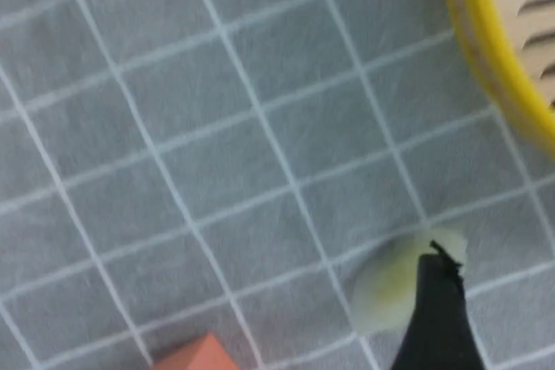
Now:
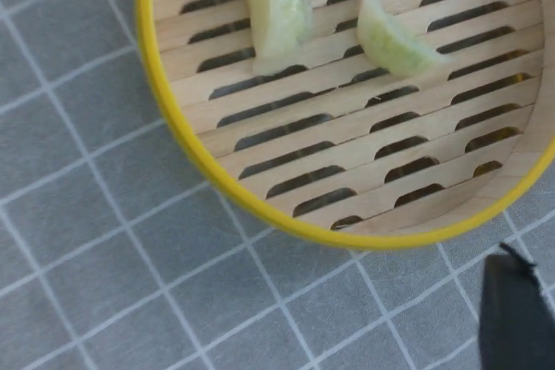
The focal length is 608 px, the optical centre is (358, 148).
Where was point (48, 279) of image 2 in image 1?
[304, 195]
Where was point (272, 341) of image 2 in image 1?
[544, 302]
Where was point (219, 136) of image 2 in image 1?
[527, 56]
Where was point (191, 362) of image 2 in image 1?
hidden
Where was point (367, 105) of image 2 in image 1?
out of view
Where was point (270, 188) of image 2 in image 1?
out of view
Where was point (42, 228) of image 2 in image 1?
[306, 142]
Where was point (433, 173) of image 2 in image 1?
out of view
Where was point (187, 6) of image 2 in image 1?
out of view
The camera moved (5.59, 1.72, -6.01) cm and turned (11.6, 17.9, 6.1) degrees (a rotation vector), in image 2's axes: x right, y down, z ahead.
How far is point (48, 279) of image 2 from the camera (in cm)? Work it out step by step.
Match in image 1: (304, 195)
Lens distortion: small
Without the rotation = (304, 195) rotated by (-11.6, -17.9, -6.1) degrees = (107, 350)
Parallax in y = 350 − 279 = 71 px
Pixels from centre = 350 − 148 = 202 px
Depth = (focal length × move down − pixels from centre × move ahead) ÷ parallax = (608 × 1.72 − 202 × (-6.01)) ÷ 71 = (1045.76 − (-1214.02)) ÷ 71 = 2259.78 ÷ 71 = 31.8 cm
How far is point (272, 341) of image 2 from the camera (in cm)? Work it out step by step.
Match in image 1: (544, 302)
Lens distortion: small
Without the rotation = (544, 302) rotated by (-11.6, -17.9, -6.1) degrees = (376, 419)
Parallax in x = 376 − 272 = 104 px
Pixels from centre = 376 − 358 = 18 px
Depth = (focal length × move right − pixels from centre × move ahead) ÷ parallax = (608 × 5.59 − 18 × (-6.01)) ÷ 104 = (3398.72 − (-108.18)) ÷ 104 = 3506.9 ÷ 104 = 33.7 cm
